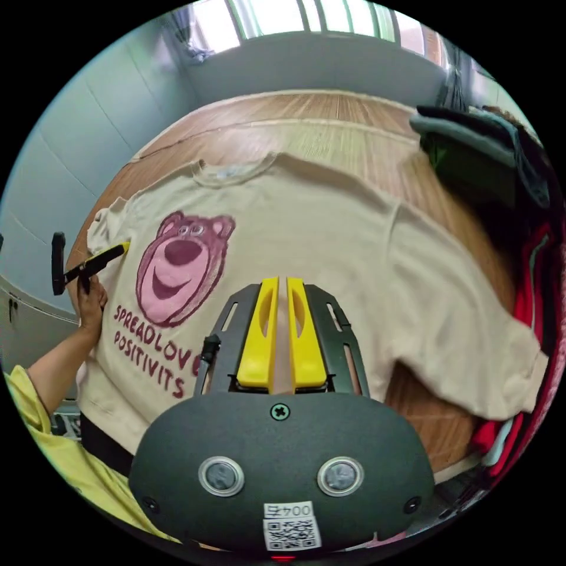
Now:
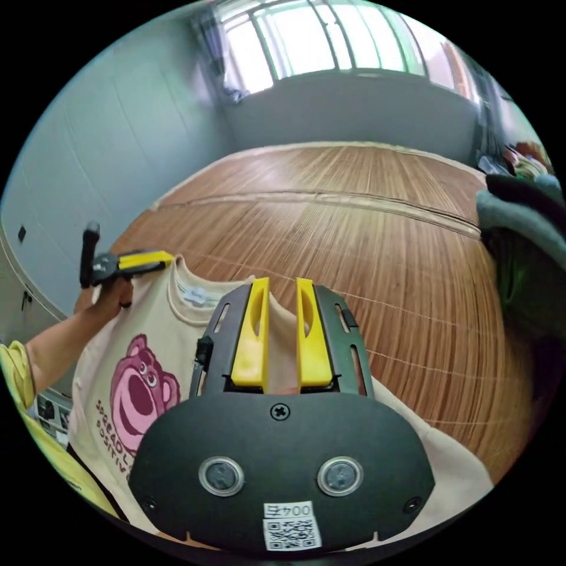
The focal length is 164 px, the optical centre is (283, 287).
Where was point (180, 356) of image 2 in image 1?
[226, 203]
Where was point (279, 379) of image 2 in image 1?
[308, 189]
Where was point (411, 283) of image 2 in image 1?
[370, 156]
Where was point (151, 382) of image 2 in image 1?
[197, 232]
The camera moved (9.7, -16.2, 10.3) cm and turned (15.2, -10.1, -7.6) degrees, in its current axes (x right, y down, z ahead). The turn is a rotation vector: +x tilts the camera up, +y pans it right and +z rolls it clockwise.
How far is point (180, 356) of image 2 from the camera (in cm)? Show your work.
Match in image 1: (226, 203)
Lens distortion: too large to triangulate
Depth ≈ 17.1 cm
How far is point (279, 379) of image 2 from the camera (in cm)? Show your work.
Match in image 1: (308, 189)
Lens distortion: too large to triangulate
Depth ≈ 13.8 cm
